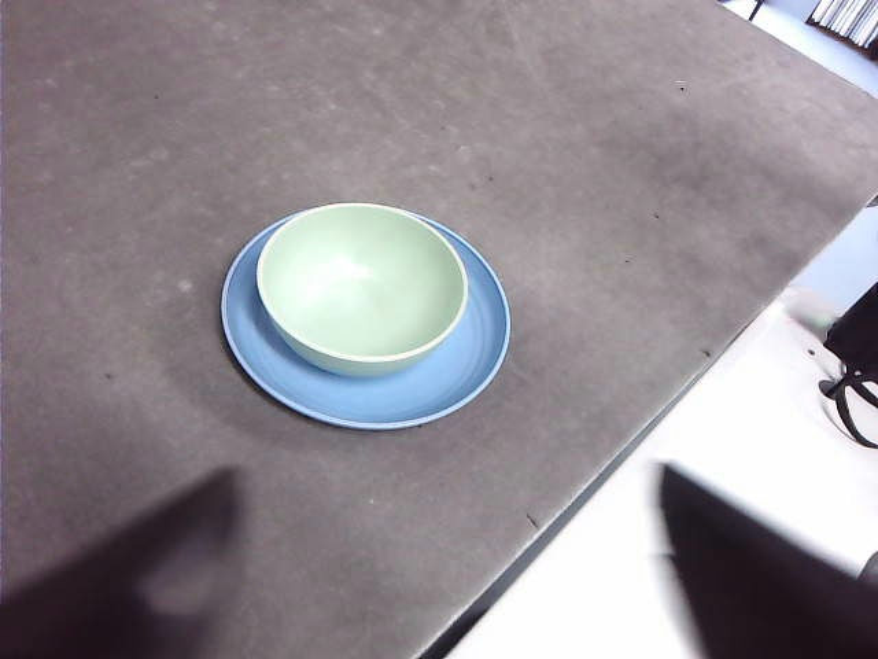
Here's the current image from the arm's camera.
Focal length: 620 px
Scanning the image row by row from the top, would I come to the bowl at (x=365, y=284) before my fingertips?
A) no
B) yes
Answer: B
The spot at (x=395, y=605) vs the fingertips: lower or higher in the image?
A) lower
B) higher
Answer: A
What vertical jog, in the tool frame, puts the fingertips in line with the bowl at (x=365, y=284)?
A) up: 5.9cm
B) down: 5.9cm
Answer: B
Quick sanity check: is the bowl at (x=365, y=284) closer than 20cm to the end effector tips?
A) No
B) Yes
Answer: A
